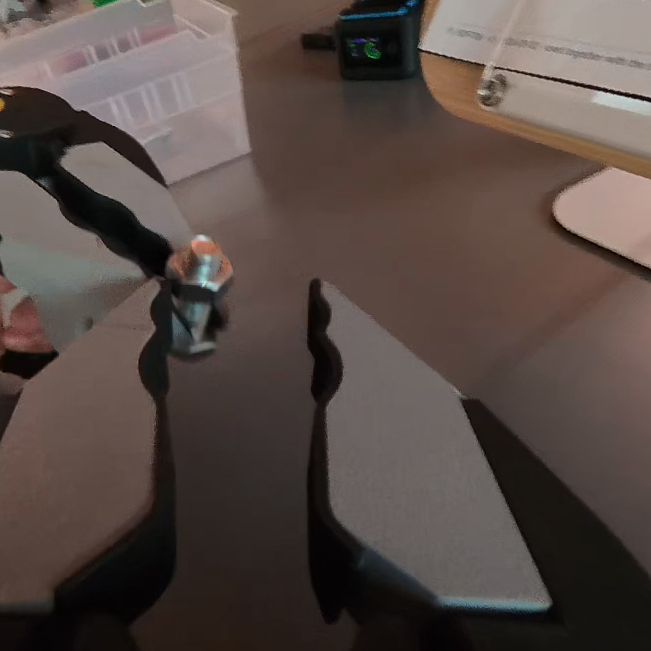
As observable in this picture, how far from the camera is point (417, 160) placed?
389mm

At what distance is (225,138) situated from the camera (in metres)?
0.424

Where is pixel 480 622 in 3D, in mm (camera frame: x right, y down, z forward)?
(16, 33, 64)

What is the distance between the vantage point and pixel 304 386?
251 mm

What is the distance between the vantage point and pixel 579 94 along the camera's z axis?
204mm

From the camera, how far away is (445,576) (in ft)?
0.224

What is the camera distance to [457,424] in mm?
93

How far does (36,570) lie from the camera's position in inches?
2.38

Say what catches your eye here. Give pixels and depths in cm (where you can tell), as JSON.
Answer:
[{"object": "clear plastic bin", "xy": [155, 84]}, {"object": "bolt", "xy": [194, 329], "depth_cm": 15.6}, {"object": "nut", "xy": [199, 270], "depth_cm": 14.3}]

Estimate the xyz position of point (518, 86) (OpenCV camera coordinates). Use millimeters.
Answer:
(68, -88, 219)

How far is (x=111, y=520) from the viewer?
68mm
